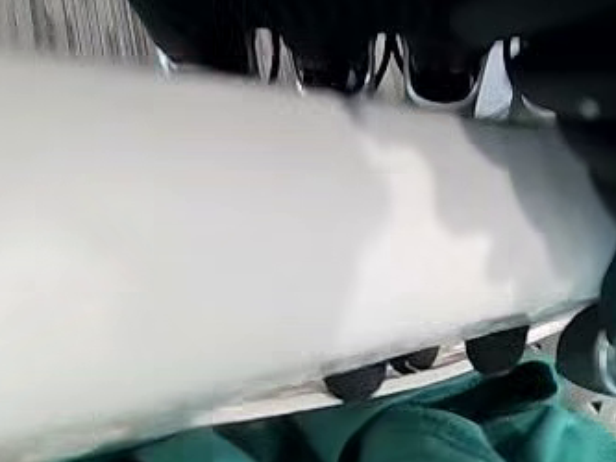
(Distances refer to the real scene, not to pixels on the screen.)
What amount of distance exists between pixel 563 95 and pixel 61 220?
57 millimetres

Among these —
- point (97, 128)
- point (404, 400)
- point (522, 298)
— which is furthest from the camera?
point (404, 400)

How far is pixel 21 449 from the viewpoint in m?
0.071

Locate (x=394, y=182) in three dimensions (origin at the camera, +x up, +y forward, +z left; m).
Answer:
(0.007, 0.078, -0.012)

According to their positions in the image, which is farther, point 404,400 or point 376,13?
point 404,400

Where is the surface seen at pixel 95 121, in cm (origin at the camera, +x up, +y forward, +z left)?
(1.1, 6.6, 2.1)

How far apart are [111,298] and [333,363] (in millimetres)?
33

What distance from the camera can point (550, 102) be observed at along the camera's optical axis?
2.80 inches

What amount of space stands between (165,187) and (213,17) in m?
0.032

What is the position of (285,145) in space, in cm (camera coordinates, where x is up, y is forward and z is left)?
(1.0, 7.4, 0.2)

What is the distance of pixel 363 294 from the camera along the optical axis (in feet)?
0.259

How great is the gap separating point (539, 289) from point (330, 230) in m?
0.038

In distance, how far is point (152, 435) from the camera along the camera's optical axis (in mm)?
110

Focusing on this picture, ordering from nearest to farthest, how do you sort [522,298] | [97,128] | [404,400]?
[97,128] < [522,298] < [404,400]

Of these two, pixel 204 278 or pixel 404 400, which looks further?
pixel 404 400

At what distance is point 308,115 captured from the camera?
0.248 feet

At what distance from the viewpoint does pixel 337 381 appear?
0.093 m

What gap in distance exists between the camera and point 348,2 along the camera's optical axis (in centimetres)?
8.1

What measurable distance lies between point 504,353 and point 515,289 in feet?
0.056

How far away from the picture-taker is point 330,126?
7.6cm

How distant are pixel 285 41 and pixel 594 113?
1.81 inches

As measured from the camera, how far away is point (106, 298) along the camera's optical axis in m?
0.066
